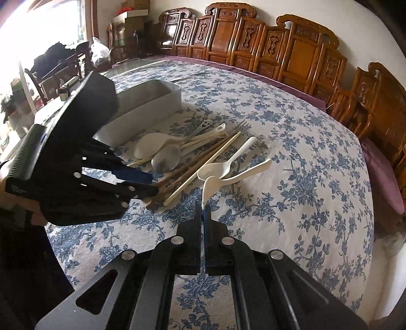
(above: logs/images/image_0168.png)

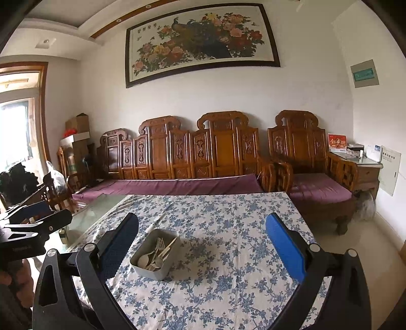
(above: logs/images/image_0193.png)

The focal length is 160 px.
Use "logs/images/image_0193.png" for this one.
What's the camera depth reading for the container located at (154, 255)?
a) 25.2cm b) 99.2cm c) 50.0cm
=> c)
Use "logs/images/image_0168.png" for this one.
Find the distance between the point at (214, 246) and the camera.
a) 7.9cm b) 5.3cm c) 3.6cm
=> a)
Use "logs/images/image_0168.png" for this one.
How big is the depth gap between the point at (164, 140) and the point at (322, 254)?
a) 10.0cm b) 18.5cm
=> a)
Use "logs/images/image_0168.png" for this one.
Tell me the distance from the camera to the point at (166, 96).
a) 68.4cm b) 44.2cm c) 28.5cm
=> c)
